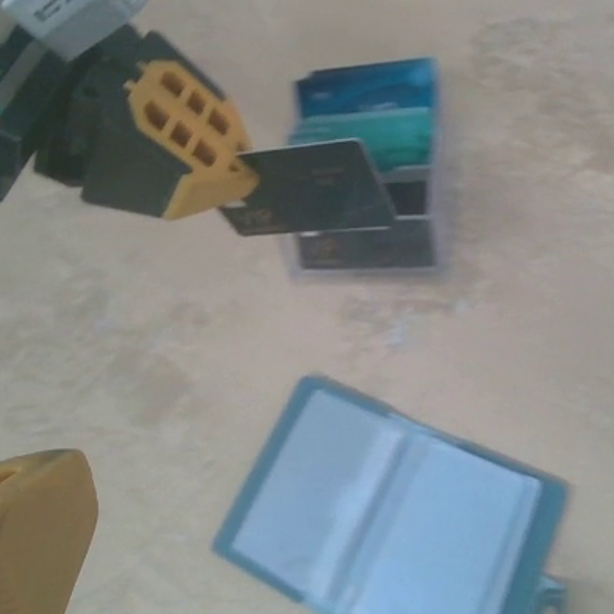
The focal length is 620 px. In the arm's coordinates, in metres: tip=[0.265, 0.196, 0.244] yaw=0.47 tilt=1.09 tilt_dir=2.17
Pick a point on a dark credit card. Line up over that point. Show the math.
Dark credit card: pixel (321, 185)
Going straight down, the gripper lands at: (522, 612)
Offset right in the picture ≈ -0.058 m
Offset up in the picture ≈ 0.153 m
Picture right, in the arm's axes = (cos(yaw), sin(yaw)) = (cos(0.47), sin(0.47)) = (0.892, 0.453)
Picture up, in the arm's axes = (-sin(yaw), cos(yaw)) = (-0.453, 0.892)
Move = offset right × picture right + offset up × picture up = -0.058 × (0.892, 0.453) + 0.153 × (-0.453, 0.892) = (-0.121, 0.110) m
Goal = tip + move = (0.265, 0.196) + (-0.121, 0.110) = (0.144, 0.306) m
Distance to move = √((-0.121)² + 0.110²) = 0.164 m
Lined up before moving (within 0.02 m)? 0.164 ≥ 0.02, so no
